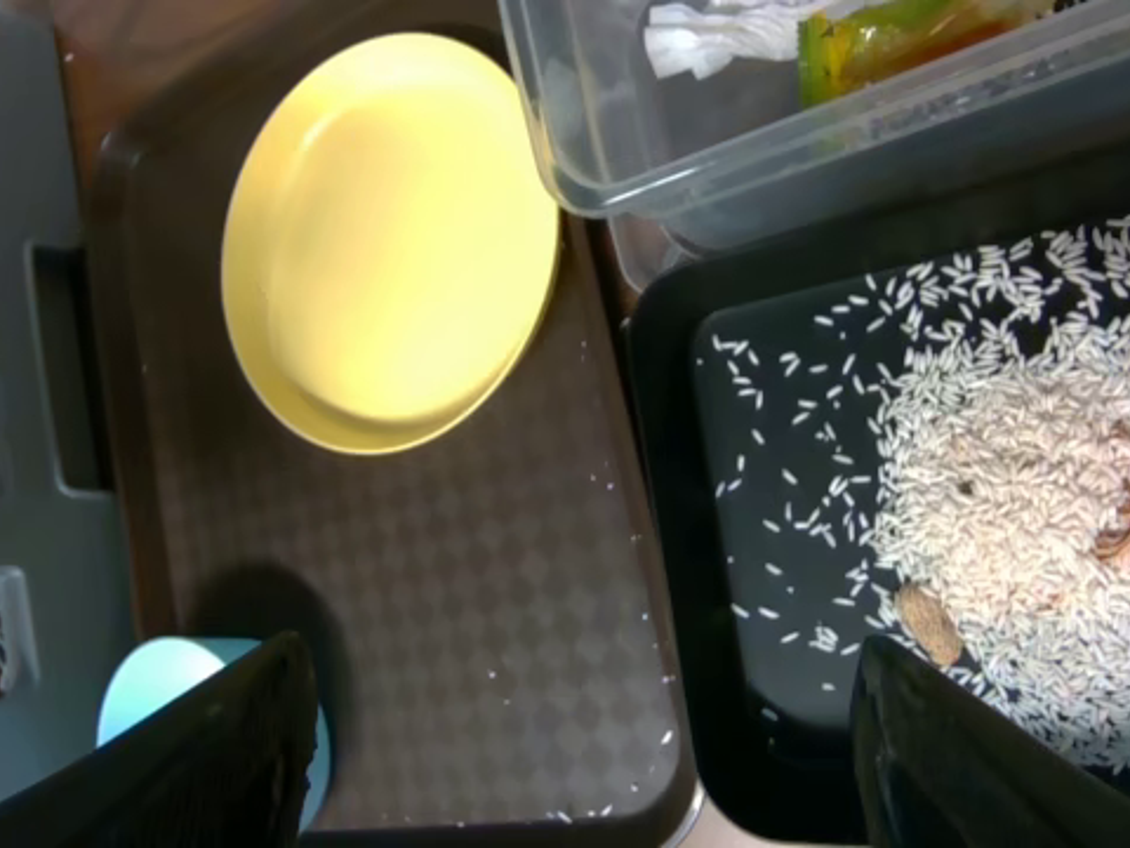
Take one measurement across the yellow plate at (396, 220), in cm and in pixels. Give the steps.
Real size ≈ 18.0 cm
Edge pixels: (324, 65), (445, 430)
Size in pixels = √((445 − 324)² + (430 − 65)²) = 385 px
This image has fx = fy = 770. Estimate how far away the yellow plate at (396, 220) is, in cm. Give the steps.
Depth = focal length × real size / size in pixels = 770 × 18.0 / 385 = 36.0 cm
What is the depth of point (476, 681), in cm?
32.8
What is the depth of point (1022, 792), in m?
0.06
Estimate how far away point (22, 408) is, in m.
0.41
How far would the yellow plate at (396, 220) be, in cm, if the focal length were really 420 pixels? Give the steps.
Depth = focal length × real size / size in pixels = 420 × 18.0 / 385 = 19.6 cm
